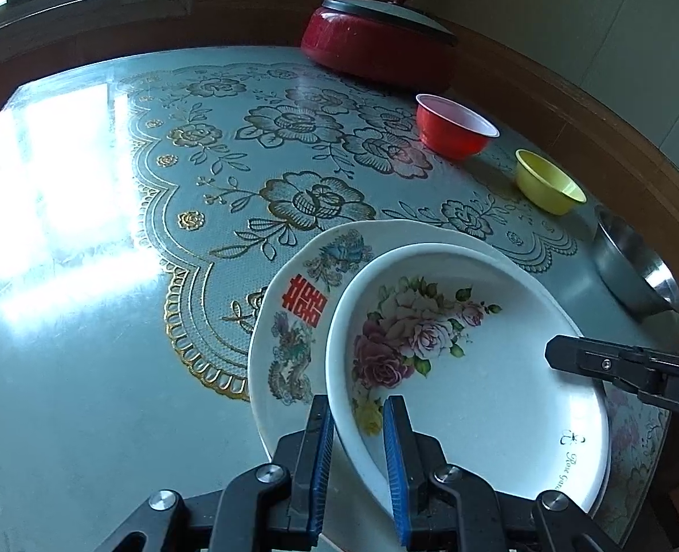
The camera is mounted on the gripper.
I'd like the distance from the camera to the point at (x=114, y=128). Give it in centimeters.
30 cm.

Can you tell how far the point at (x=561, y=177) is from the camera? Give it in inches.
17 in.

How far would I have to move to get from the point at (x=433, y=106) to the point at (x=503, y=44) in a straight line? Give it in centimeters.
123 cm.

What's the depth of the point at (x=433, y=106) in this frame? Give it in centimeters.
44 cm.

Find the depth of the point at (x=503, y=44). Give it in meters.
1.18 m.

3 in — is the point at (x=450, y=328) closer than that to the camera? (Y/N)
N.

